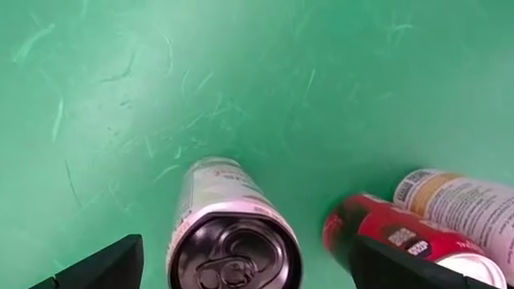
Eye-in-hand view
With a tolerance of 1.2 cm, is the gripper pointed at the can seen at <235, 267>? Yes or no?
no
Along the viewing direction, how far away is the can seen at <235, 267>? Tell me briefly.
Its depth is about 14 cm.
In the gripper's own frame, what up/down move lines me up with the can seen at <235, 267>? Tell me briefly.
It's 2 cm down.
